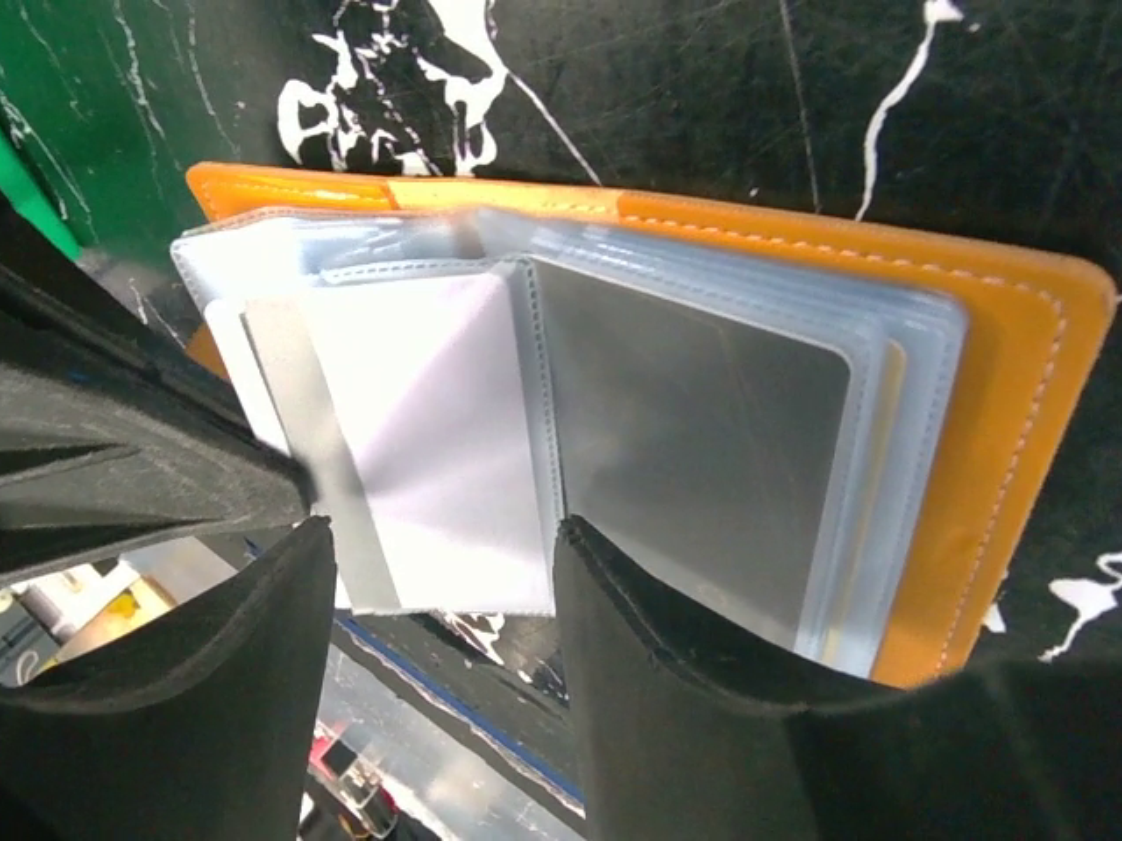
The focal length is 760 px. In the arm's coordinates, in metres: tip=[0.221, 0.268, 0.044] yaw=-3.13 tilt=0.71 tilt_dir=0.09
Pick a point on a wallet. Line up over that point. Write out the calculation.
Wallet: pixel (768, 386)
Where the gripper would land: (468, 498)
Gap right in the image ≈ 0.040 m
Gap up in the image ≈ 0.050 m
Image right, in the arm's axes = (cos(yaw), sin(yaw)) = (cos(-3.13), sin(-3.13)) = (-1.000, -0.012)
Image up, in the arm's axes = (-sin(yaw), cos(yaw)) = (0.012, -1.000)
Move = gap right × image right + gap up × image up = 0.040 × (-1.000, -0.012) + 0.050 × (0.012, -1.000) = (-0.039, -0.050) m
Target = tip + move = (0.221, 0.268) + (-0.039, -0.050) = (0.182, 0.218) m
Distance to move = √((-0.039)² + (-0.050)²) = 0.063 m
Lined up to begin with (within 0.02 m)? 0.063 ≥ 0.02, so no
